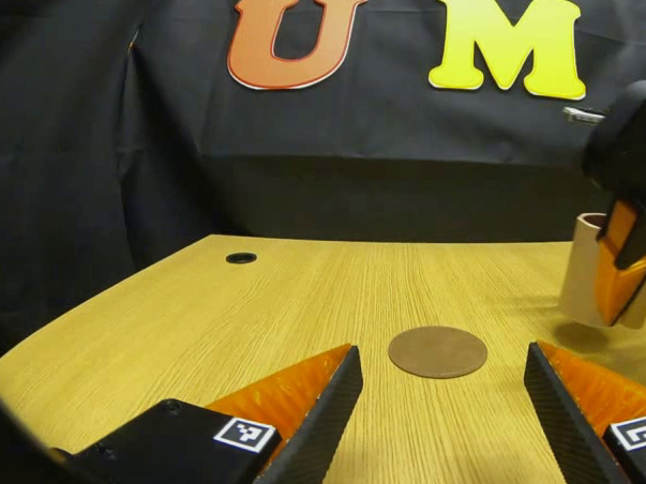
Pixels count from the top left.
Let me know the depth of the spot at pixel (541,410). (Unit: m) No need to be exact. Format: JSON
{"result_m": 0.10}
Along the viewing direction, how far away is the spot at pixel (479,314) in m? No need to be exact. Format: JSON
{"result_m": 0.34}
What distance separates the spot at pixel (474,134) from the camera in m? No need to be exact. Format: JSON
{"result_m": 0.56}
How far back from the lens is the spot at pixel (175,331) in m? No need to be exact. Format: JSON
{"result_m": 0.33}
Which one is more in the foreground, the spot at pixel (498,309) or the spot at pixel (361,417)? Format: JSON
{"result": "spot at pixel (361,417)"}
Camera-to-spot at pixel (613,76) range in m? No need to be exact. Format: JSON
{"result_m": 0.45}
